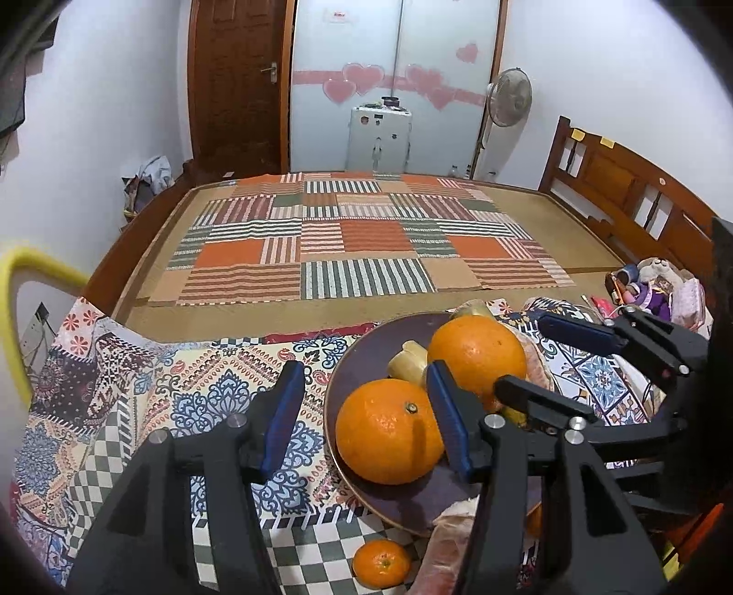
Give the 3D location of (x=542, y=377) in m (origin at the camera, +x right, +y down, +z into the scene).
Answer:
(0.142, 0.067, 0.190)

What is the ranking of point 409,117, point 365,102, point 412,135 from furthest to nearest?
point 412,135
point 365,102
point 409,117

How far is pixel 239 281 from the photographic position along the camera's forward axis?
1.872 feet

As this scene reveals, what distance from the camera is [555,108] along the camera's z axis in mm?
1106

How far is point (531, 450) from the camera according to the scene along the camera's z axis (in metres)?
0.064

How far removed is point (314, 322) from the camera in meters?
0.505

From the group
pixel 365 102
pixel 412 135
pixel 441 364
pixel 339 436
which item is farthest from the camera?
pixel 412 135

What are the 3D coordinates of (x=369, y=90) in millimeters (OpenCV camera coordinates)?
(18, -1370, 1527)

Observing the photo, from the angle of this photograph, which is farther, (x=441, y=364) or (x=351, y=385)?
(x=351, y=385)

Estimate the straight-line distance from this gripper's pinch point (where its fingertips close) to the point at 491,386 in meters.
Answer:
0.066

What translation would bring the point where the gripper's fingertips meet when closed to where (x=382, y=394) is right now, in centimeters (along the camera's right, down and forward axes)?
(0.8, 1.9, 1.6)

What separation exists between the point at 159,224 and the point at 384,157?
1.265m

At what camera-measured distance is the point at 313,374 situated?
0.737 feet

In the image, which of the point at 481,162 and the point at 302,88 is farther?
the point at 481,162

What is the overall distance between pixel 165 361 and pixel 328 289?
0.385 metres

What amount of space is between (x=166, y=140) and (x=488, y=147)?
249.2 cm

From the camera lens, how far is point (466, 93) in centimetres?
158.4

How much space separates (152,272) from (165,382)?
21.46 inches

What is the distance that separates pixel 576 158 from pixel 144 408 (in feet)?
5.941

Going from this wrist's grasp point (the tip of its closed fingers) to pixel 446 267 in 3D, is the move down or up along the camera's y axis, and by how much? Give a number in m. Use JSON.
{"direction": "up", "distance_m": 0.102}

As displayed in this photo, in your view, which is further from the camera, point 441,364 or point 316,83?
point 316,83

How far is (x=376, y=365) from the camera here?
21.6 centimetres

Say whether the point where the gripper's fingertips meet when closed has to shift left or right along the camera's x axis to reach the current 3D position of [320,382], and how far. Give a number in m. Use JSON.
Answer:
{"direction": "left", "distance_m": 0.038}

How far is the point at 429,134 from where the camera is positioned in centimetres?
178.4

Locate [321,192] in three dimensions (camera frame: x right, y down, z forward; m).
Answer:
(-0.163, -0.366, 0.948)

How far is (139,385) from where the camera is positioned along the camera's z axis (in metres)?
0.192

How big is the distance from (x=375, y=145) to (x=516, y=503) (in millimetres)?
1693
